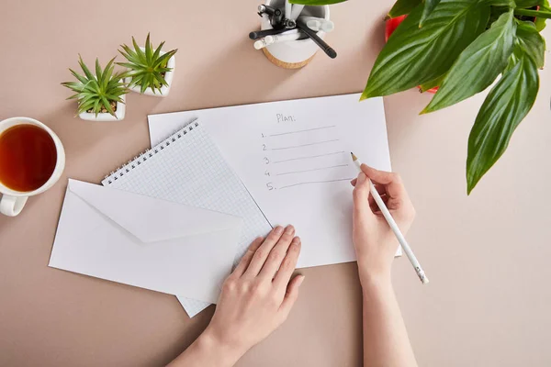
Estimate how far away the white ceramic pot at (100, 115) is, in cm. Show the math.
Edges: (78, 116), (125, 96)
Physical span parallel to the image plane ≈ 8.7 cm
Span in pixels = √((125 − 78)² + (116 − 96)²) = 51 px
Focal length ≈ 410 px
Distance = focal length × physical span / span in pixels = 410 × 8.7 / 51 = 69.9 cm
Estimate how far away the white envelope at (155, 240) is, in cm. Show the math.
Edges: (58, 222), (233, 263)
Physical span parallel to the image plane ≈ 32.6 cm
Span in pixels = √((233 − 58)² + (263 − 222)²) = 180 px
Distance = focal length × physical span / span in pixels = 410 × 32.6 / 180 = 74.3 cm
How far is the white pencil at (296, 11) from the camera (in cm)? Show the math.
Edges: (297, 4), (294, 21)
Physical span parallel to the image plane ≈ 2.5 cm
Span in pixels = √((297 − 294)² + (21 − 4)²) = 17 px
Distance = focal length × physical span / span in pixels = 410 × 2.5 / 17 = 60.3 cm
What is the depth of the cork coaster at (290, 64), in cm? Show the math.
Edges: (262, 50), (315, 54)
Physical span parallel to the image plane ≈ 9.7 cm
Span in pixels = √((315 − 262)² + (54 − 50)²) = 53 px
Distance = focal length × physical span / span in pixels = 410 × 9.7 / 53 = 75.0 cm
